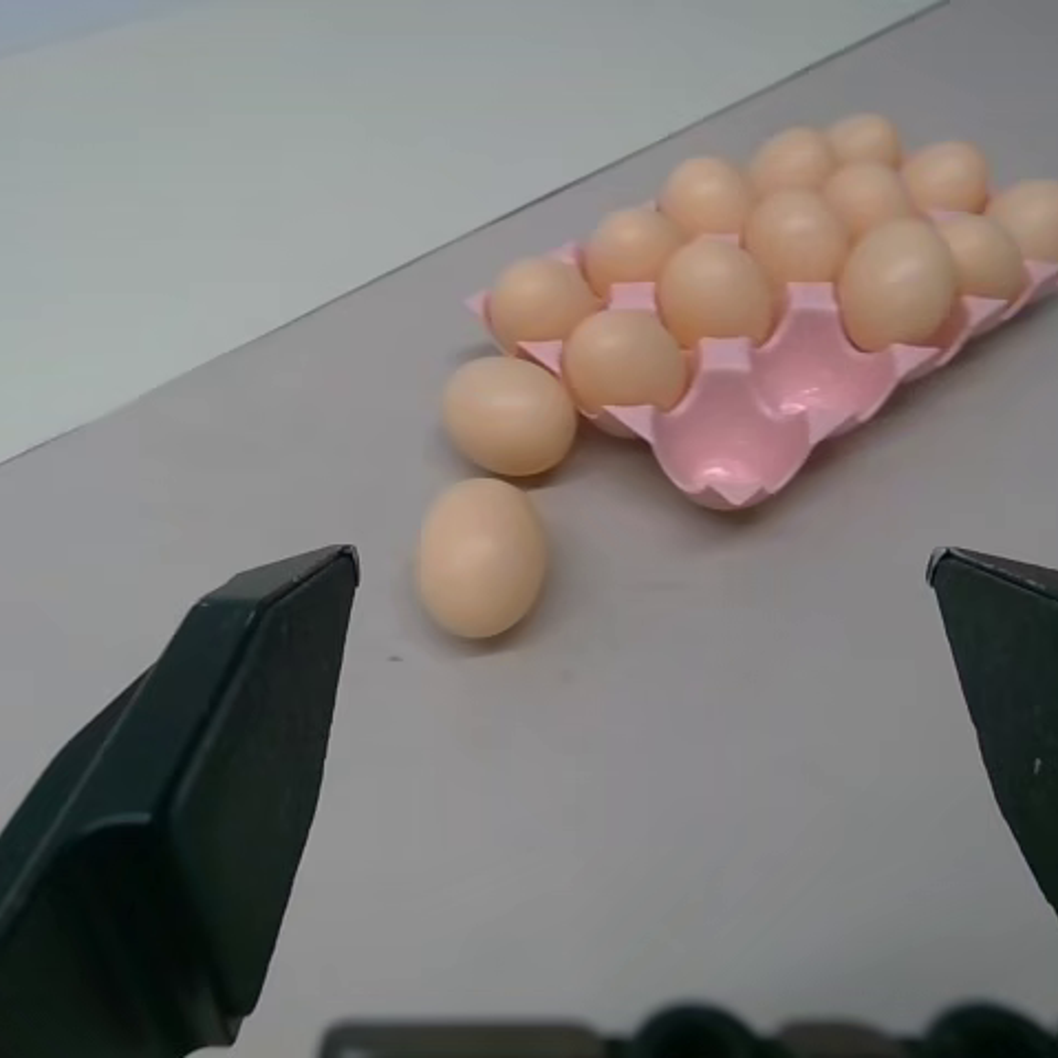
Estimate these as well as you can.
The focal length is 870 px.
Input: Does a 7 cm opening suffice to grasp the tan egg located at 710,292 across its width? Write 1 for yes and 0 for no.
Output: 1
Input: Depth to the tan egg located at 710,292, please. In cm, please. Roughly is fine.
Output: The depth is 30 cm.
